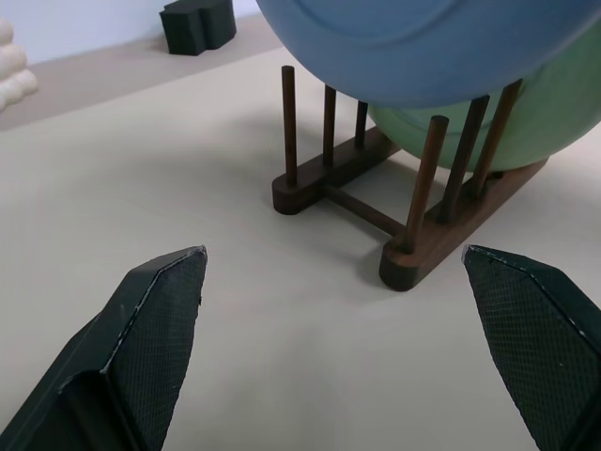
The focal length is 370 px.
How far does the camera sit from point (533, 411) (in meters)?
0.073

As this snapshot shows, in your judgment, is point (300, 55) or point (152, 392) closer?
point (152, 392)

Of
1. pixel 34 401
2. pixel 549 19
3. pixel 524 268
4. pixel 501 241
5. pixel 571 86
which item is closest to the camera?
pixel 34 401

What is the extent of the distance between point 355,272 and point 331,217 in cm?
5.1

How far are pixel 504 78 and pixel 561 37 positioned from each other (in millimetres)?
20

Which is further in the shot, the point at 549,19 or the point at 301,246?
the point at 301,246

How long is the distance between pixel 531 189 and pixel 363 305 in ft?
0.591

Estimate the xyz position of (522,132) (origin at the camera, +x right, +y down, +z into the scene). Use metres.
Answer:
(0.126, -0.054, 0.209)

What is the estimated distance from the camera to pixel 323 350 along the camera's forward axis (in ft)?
0.558

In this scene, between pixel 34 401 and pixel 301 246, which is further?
pixel 301 246

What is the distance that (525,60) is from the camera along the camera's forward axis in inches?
5.13

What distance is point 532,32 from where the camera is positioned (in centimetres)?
12.2

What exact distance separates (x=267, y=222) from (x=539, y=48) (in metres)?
0.170

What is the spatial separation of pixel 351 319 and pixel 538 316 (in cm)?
12.1

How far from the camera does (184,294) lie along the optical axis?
0.285 ft

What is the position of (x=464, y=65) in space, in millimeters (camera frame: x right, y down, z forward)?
(61, -60, 137)

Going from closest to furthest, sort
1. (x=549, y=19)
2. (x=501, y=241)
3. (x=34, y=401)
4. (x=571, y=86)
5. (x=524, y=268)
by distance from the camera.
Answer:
1. (x=34, y=401)
2. (x=524, y=268)
3. (x=549, y=19)
4. (x=571, y=86)
5. (x=501, y=241)

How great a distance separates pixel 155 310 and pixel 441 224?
186 millimetres

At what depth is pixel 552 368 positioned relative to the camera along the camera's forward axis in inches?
2.63

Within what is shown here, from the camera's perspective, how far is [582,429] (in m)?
0.060

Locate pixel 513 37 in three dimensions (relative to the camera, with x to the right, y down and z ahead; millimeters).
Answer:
(72, -64, 124)

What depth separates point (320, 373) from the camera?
15.9 centimetres

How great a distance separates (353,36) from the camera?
156 millimetres
